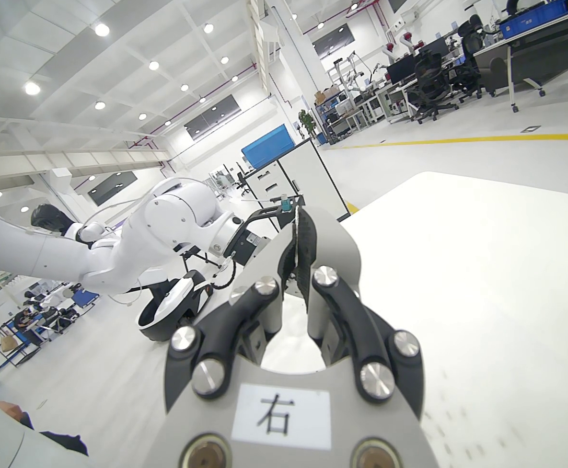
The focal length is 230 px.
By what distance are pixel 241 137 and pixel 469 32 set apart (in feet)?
17.123

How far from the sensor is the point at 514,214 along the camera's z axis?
1.071ft

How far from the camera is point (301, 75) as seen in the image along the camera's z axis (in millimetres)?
5260

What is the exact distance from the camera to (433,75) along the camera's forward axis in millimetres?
3579

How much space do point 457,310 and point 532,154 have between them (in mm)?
2103

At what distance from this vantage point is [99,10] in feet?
9.231

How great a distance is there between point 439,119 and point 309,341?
4.546 metres

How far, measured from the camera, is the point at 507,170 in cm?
153.8

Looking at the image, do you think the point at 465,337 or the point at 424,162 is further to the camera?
the point at 424,162

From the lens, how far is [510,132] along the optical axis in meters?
1.921

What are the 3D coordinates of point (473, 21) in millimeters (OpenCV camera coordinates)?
(2673, -2961, 2745)

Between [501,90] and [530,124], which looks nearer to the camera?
[530,124]

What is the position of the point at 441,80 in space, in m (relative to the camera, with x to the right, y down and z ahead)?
(2.730, -2.649, 3.659)

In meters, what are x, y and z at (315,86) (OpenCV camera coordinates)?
(0.798, -3.642, 5.355)

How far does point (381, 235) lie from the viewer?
19.28 inches

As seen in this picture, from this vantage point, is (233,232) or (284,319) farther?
(284,319)

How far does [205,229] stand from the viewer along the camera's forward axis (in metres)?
0.352

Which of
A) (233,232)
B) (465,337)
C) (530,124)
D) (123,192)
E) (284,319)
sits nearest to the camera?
(465,337)

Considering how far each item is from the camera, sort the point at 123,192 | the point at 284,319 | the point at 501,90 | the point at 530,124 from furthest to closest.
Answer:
the point at 123,192
the point at 501,90
the point at 530,124
the point at 284,319

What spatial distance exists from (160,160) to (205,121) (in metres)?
1.759

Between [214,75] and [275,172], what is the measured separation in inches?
233.09

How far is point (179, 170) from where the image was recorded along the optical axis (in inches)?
251.29

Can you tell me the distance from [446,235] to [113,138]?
7.608 metres
